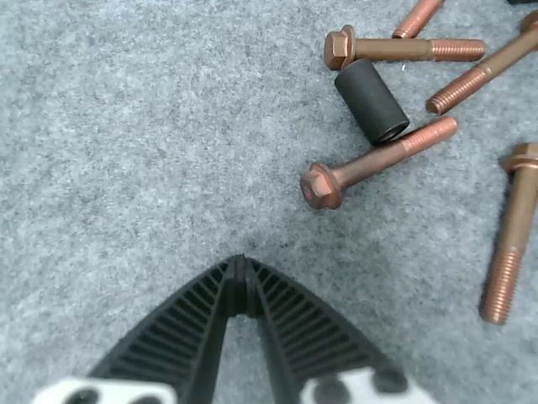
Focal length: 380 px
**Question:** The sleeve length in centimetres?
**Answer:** Around 3.6 centimeters.

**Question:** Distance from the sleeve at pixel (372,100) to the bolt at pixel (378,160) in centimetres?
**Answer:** Around 2.5 centimeters.

